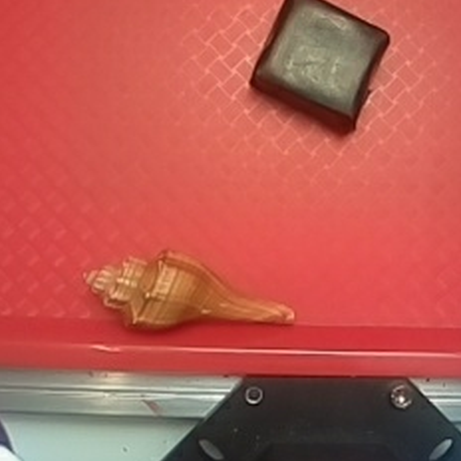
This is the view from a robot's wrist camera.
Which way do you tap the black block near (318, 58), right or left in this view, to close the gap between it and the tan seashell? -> Left
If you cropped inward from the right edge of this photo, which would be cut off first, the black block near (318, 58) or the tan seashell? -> The black block
